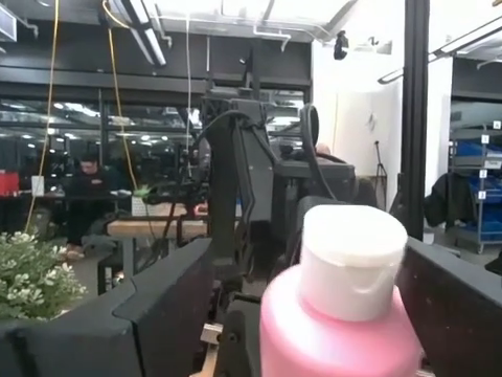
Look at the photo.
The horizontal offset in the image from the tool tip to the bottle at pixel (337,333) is 5 mm right.
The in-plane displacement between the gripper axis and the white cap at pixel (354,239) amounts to 9 mm right and 14 mm up.
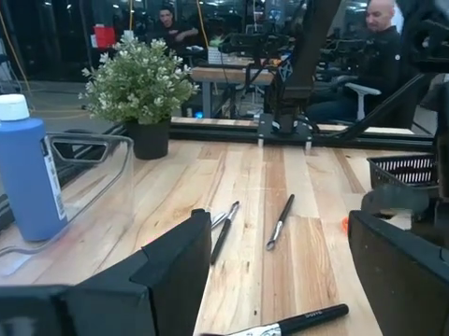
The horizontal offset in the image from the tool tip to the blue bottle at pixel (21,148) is 253 mm left.
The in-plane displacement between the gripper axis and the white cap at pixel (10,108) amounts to 261 mm left and 11 mm up.
